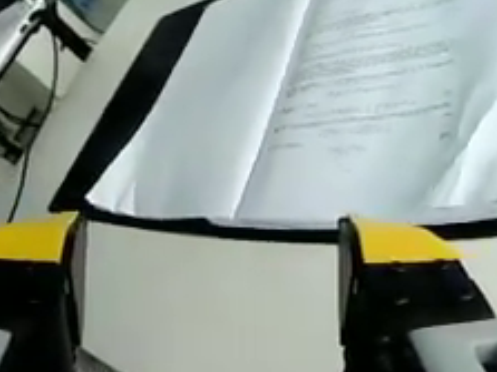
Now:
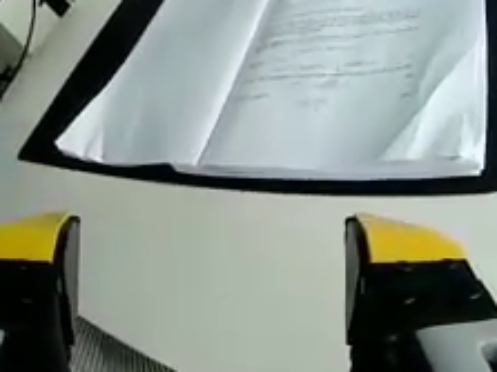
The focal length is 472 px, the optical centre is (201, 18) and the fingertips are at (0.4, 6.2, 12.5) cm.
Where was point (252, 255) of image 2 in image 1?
[287, 305]
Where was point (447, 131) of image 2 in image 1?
[491, 172]
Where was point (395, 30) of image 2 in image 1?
[429, 65]
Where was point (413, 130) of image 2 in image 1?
[455, 173]
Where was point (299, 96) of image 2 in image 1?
[335, 143]
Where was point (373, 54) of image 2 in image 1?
[408, 93]
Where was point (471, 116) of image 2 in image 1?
out of view
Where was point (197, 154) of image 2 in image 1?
[233, 207]
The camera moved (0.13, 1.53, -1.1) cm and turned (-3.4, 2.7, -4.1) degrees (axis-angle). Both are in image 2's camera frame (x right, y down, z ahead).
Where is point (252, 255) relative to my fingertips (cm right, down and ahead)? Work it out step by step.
In image 1: (287, 305)
Lens distortion: too large to triangulate
Estimated depth ≈ 24.0 cm
Right of the camera ≈ 2.9 cm
Down from the camera ≈ 13.3 cm
Offset = (right, down, depth) - fingertips = (2.9, 13.3, 24.0) - (0.4, 6.2, 12.5) = (2.5, 7.1, 11.5) cm
If I closed now, would that point be between the fingertips? no
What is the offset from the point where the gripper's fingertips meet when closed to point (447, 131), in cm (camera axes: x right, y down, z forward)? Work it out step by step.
In image 1: (491, 172)
Lens distortion: too large to triangulate
Estimated depth ≈ 21.1 cm
Right of the camera ≈ 12.4 cm
Down from the camera ≈ 5.7 cm
Offset = (right, down, depth) - fingertips = (12.4, 5.7, 21.1) - (0.4, 6.2, 12.5) = (12.0, -0.5, 8.6) cm
If I closed now, would that point be between the fingertips? no
